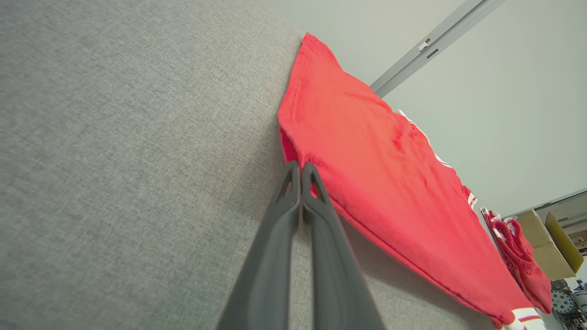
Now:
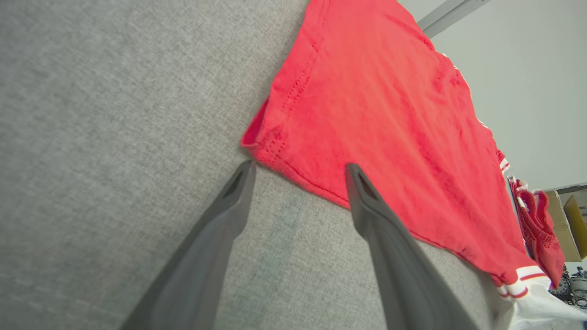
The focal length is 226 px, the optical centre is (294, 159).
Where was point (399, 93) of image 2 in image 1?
[363, 164]
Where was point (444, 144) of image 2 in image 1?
[411, 198]
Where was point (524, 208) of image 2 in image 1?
[501, 238]
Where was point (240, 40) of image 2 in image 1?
[230, 153]
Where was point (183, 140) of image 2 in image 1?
[191, 250]
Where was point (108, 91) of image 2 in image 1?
[130, 222]
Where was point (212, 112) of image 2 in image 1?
[212, 220]
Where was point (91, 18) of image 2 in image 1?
[114, 163]
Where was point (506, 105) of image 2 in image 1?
[466, 140]
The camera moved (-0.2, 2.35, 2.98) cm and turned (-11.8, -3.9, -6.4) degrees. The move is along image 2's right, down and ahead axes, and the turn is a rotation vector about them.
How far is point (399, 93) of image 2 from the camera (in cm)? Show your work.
Match in image 1: (363, 164)
Lens distortion: small
With the camera's turn undone = (363, 164) rotated by (11.8, 3.9, 6.4) degrees = (383, 126)
Parallax in y = 126 − 93 = 33 px
Pixels from centre = 126 − 159 = -33 px
Depth = (focal length × move down − pixels from centre × move ahead) ÷ parallax = (226 × 2.35 − (-33) × 2.98) ÷ 33 = (531.1 − (-98.34)) ÷ 33 = 629.44 ÷ 33 = 19.1 cm
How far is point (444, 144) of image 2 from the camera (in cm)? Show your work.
Match in image 1: (411, 198)
Lens distortion: small
With the camera's turn undone = (411, 198) rotated by (11.8, 3.9, 6.4) degrees = (426, 166)
Parallax in y = 166 − 144 = 22 px
Pixels from centre = 166 − 159 = 7 px
Depth = (focal length × move down − pixels from centre × move ahead) ÷ parallax = (226 × 2.35 − 7 × 2.98) ÷ 22 = (531.1 − 20.86) ÷ 22 = 510.24 ÷ 22 = 23.2 cm
